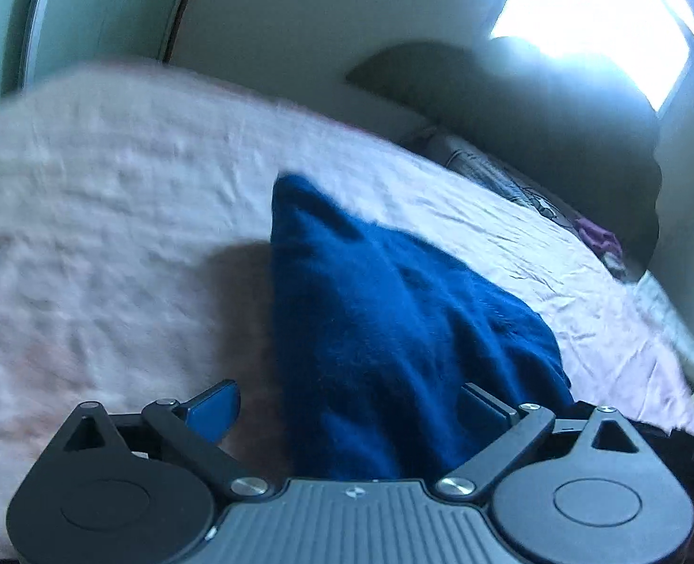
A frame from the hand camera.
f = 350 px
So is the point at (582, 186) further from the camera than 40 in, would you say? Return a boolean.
True
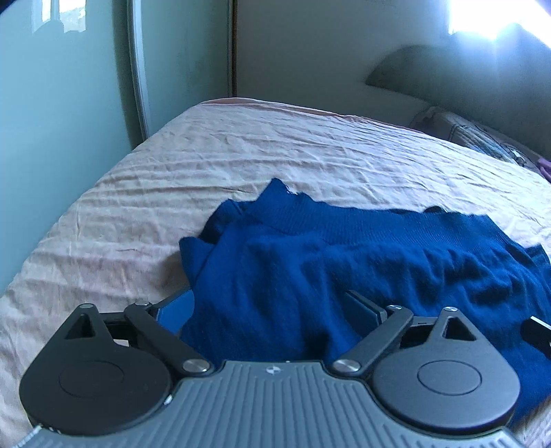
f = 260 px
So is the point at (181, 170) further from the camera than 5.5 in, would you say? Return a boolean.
True
